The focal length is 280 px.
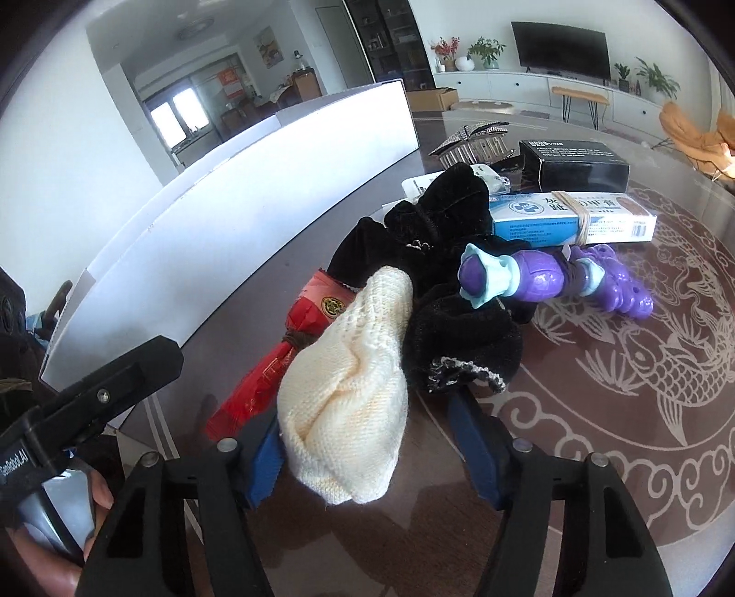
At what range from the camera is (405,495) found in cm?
10.5

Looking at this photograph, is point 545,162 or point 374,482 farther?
point 545,162

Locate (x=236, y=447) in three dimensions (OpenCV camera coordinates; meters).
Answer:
(-0.041, 0.040, 0.072)

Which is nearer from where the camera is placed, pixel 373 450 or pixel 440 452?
pixel 373 450

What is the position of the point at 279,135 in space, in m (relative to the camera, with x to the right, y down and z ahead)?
(-0.080, -0.154, 0.198)

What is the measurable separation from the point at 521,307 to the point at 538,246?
0.070m

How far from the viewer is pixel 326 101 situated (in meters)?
0.338

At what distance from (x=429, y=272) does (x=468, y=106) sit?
8.936 feet

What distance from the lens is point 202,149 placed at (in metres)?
3.645

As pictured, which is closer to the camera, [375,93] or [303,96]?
[375,93]

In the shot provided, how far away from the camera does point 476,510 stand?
0.301ft

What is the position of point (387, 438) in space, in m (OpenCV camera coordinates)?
(0.005, 0.040, 0.086)

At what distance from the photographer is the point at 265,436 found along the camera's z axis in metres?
0.080

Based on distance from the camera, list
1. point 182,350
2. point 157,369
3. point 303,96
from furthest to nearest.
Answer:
point 303,96
point 182,350
point 157,369

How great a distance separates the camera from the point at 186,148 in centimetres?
344.7

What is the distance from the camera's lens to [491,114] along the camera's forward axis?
0.383 metres

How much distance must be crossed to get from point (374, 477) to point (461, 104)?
2.967 metres

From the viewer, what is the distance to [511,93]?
5.732 ft

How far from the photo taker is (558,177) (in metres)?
0.184

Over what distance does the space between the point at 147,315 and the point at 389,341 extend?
20.7 centimetres

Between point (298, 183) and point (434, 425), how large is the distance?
228mm

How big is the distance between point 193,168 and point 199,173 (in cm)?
1.7

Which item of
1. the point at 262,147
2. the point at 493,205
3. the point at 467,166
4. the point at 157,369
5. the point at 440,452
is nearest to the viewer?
the point at 157,369
